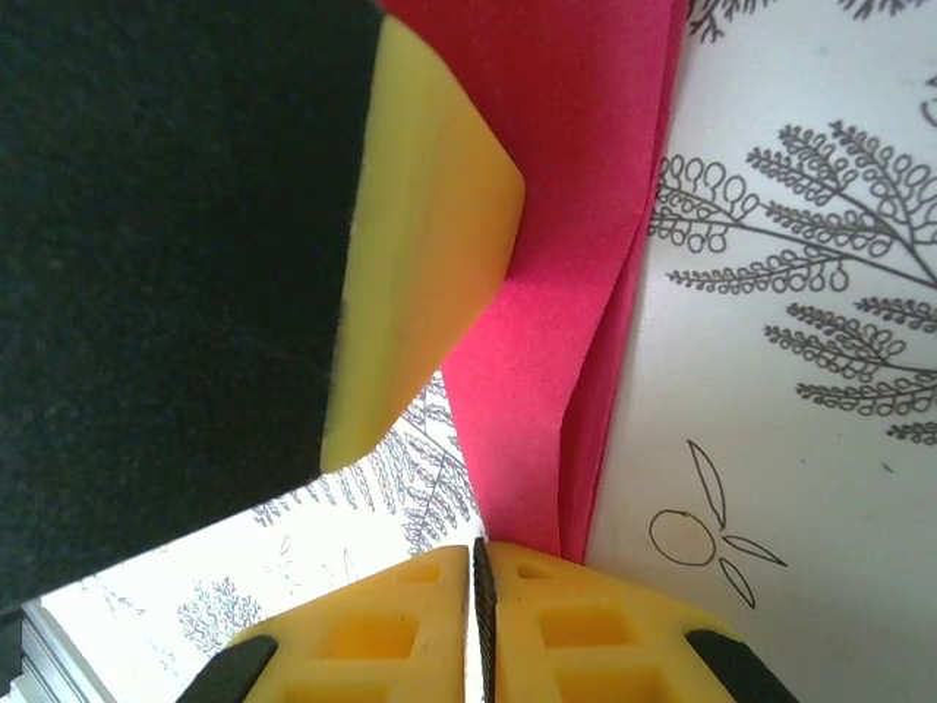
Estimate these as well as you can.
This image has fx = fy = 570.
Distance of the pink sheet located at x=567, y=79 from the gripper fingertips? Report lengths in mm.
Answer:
approx. 73 millimetres
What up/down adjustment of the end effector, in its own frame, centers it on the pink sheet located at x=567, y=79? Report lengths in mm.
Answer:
up: 72 millimetres
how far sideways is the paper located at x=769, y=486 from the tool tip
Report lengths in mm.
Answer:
right: 34 millimetres
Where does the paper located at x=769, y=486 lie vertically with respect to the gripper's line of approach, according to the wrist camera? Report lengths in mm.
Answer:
up: 28 millimetres
